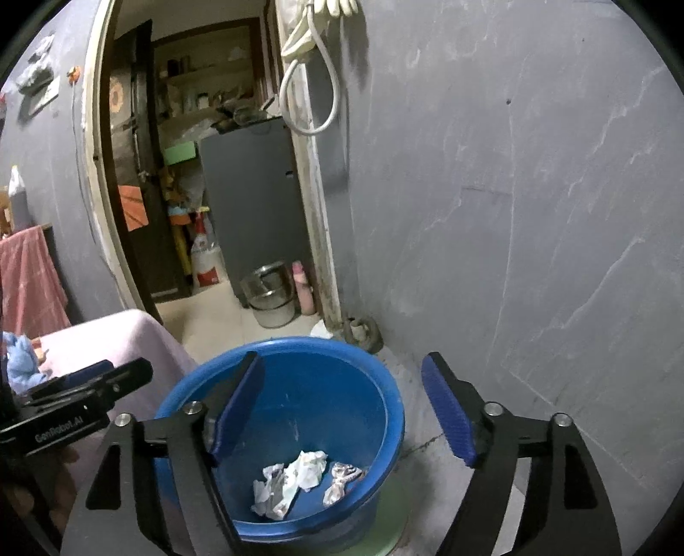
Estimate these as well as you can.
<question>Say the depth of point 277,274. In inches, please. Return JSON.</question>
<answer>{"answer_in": 39.6}</answer>
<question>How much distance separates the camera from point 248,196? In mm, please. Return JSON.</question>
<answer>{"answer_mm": 1063}</answer>
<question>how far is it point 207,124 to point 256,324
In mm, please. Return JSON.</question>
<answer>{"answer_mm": 1495}</answer>
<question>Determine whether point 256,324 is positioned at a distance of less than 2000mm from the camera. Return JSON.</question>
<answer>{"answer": true}</answer>
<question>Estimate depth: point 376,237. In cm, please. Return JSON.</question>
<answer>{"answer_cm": 74.7}</answer>
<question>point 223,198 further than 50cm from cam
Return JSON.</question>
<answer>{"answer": true}</answer>
